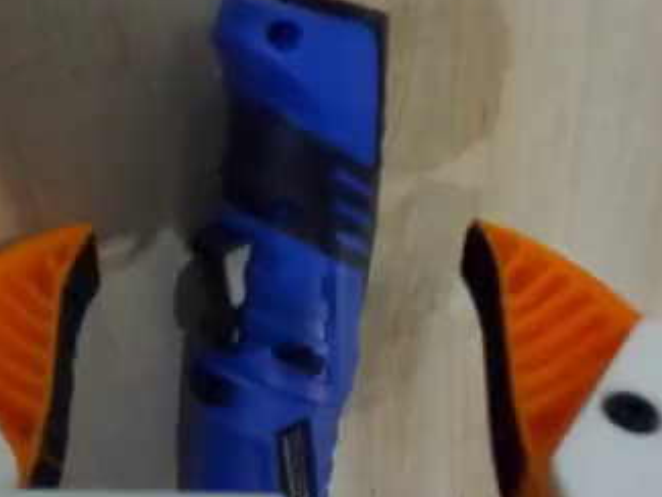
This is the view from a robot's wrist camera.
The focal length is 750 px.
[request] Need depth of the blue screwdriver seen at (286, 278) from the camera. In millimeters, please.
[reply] 197 millimeters
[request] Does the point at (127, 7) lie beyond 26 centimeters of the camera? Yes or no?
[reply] no
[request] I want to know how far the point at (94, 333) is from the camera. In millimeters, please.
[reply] 212 millimeters
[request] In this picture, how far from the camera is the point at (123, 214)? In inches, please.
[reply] 7.8 inches
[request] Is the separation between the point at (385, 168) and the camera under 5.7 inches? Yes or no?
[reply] no
